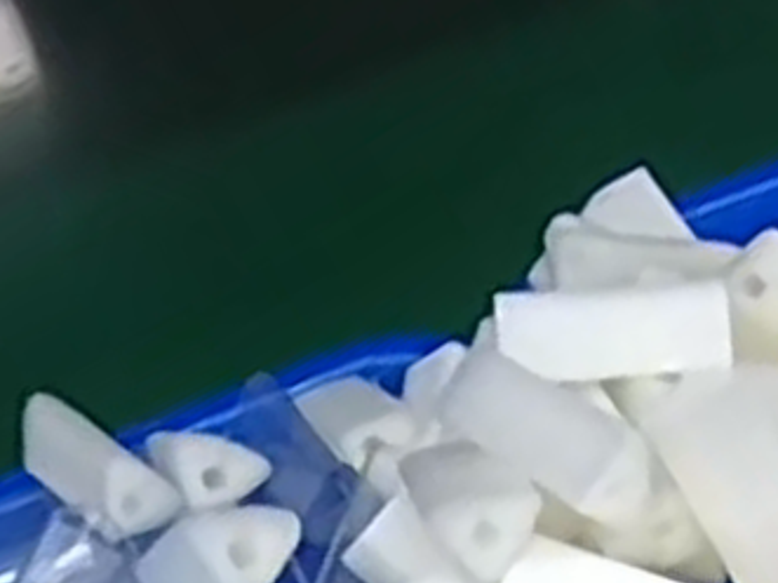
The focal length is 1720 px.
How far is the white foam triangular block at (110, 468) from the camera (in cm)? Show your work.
Edges: (26, 402), (174, 519)
Actual size ~ 3.9 cm
Apparent size = sqrt((174 - 26)**2 + (519 - 402)**2) = 189 px
Distance from the camera = focal length * actual size / apparent size = 1720 * 3.9 / 189 = 35.5 cm
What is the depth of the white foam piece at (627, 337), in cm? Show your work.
Edges: (495, 340), (730, 326)
Actual size ~ 4.6 cm
Apparent size = sqrt((730 - 495)**2 + (340 - 326)**2) = 235 px
Distance from the camera = focal length * actual size / apparent size = 1720 * 4.6 / 235 = 33.7 cm
